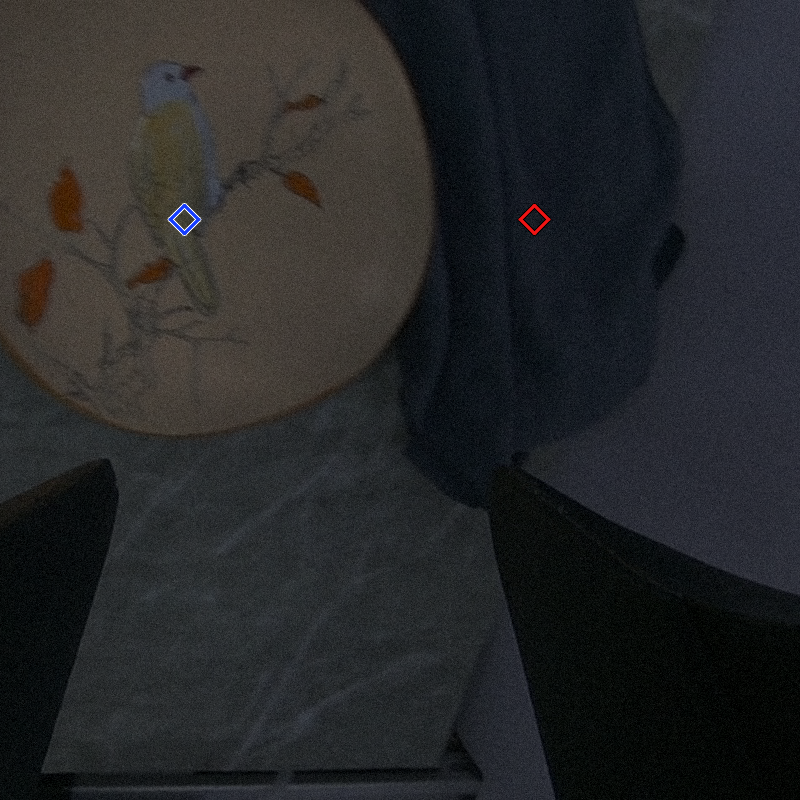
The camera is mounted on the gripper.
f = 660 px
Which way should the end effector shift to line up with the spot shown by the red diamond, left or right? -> Right.
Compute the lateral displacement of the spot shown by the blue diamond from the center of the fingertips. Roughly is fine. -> 6 cm to the left.
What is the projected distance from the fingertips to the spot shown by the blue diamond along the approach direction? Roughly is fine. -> 16 cm.
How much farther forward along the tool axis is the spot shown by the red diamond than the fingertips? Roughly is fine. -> 21 cm.
